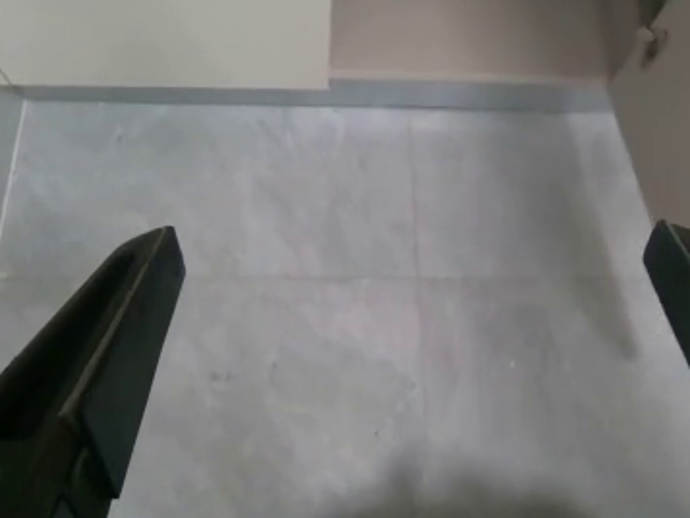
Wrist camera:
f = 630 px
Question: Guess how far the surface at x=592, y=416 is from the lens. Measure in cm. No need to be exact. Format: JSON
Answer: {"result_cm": 80}

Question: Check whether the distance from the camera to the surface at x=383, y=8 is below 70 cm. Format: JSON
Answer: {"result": false}

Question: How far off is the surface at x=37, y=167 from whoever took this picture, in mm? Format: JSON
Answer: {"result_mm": 874}

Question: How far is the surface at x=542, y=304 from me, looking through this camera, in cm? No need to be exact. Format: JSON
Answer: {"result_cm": 85}

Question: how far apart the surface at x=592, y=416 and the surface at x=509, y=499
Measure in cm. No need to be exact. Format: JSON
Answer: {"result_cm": 16}

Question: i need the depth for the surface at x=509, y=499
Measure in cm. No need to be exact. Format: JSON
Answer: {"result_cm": 75}

